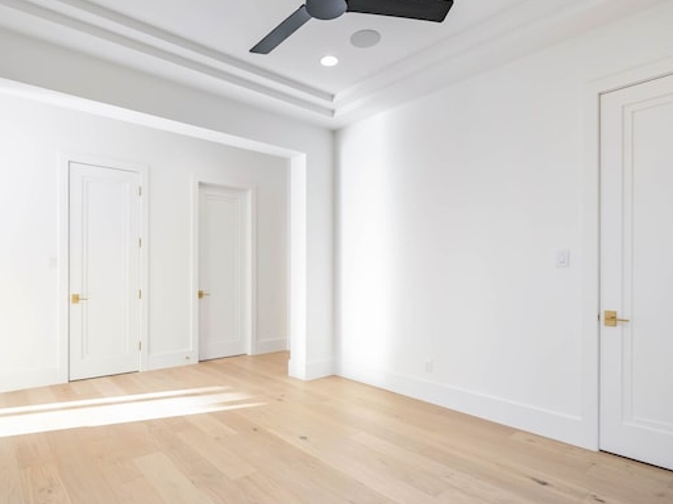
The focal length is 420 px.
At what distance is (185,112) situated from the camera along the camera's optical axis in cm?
361

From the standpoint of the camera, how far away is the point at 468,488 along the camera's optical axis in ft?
7.59

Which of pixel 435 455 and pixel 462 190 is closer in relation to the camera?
pixel 435 455

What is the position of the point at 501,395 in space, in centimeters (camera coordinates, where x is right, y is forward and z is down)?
(130, 335, 115)

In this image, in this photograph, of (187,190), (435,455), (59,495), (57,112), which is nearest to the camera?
(59,495)

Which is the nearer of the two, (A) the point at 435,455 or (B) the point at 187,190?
(A) the point at 435,455

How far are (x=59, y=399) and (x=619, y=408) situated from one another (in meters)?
4.51

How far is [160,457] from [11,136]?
350cm

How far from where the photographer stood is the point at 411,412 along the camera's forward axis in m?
3.56

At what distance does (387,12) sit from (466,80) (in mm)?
1617

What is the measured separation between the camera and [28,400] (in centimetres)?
361

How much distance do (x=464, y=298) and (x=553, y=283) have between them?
0.73 metres

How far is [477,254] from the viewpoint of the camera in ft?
11.6

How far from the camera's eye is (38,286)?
4093mm

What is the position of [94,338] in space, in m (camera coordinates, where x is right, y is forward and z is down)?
(-2.69, 4.43, 0.97)

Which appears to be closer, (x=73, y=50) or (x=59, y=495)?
(x=59, y=495)

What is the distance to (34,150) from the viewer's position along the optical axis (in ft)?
13.5

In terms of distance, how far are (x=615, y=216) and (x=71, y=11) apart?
3.79 metres

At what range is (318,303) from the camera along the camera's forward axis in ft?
15.4

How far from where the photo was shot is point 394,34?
3.15 metres

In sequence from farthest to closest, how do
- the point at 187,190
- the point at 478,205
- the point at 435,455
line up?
1. the point at 187,190
2. the point at 478,205
3. the point at 435,455

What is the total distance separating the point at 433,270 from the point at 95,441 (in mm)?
3025

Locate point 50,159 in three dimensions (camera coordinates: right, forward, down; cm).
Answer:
(-297, 419, -95)
